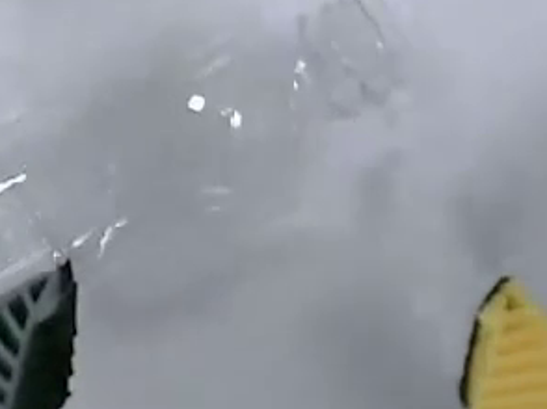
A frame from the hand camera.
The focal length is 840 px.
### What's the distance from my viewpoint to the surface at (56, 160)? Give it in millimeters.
About 208 mm

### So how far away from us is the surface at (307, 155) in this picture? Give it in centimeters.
About 18.5 cm

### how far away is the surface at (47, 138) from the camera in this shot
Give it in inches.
About 8.1 in

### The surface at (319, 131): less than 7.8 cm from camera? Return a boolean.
False

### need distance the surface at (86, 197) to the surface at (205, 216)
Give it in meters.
About 0.033 m

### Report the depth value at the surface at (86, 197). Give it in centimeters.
About 21.1 cm

